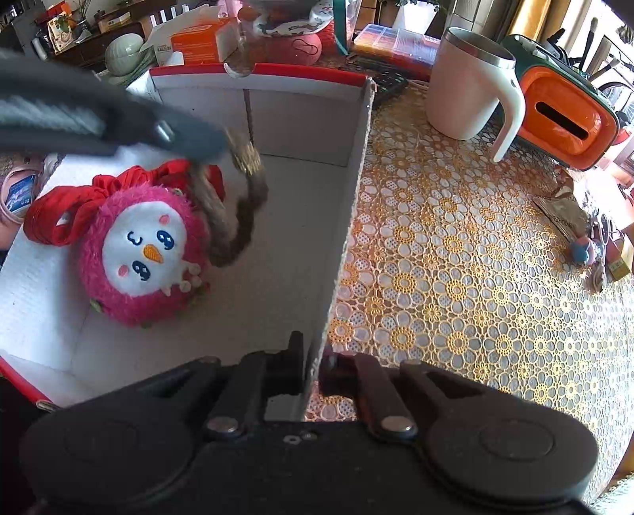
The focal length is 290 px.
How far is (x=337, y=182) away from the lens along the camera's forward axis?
230 mm

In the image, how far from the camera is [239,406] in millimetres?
61

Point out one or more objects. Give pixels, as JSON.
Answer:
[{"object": "brown braided rope", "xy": [238, 214]}, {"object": "lace-patterned tabletop", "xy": [456, 277]}, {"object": "pink plush toy", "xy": [143, 254]}]

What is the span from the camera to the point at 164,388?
0.222ft

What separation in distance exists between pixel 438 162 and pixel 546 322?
6.97 inches

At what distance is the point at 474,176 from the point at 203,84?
0.822ft

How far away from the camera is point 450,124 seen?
0.820 feet

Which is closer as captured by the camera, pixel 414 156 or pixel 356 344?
pixel 356 344

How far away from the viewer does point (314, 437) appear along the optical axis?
0.170ft

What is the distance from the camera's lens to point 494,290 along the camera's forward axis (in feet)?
0.649

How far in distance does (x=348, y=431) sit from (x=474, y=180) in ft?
0.867

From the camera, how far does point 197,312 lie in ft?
0.597

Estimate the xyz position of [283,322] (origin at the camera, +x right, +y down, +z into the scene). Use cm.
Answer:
(-2.3, 3.2, 18.5)

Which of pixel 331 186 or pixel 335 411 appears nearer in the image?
pixel 335 411

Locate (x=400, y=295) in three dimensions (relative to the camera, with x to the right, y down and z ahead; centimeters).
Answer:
(5.8, 1.6, 20.4)

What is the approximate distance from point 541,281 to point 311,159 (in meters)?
0.222

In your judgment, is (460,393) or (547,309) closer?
(460,393)

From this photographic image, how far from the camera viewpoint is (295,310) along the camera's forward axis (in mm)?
189
